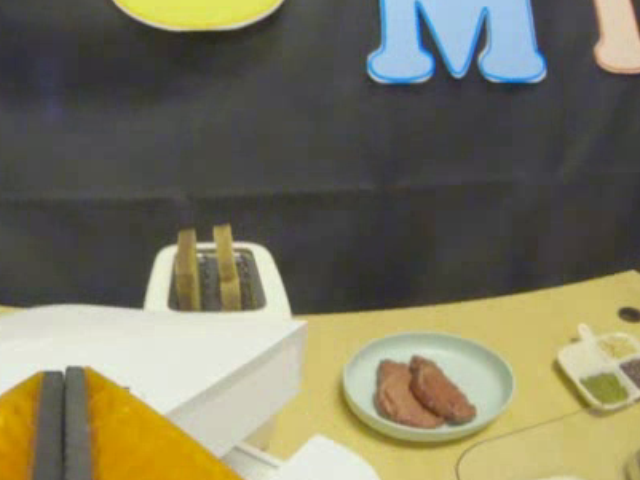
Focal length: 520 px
What's the 3D distance the spot at [3, 180] to the spot at [251, 23]? Measure in inches. Digits only.
19.0
How far back from the lens is the spot at [439, 208]? Measure in inches. Digits only.
33.8
Given 61 inches, is the spot at [348, 40] nearer the camera than that? Yes or no?
yes
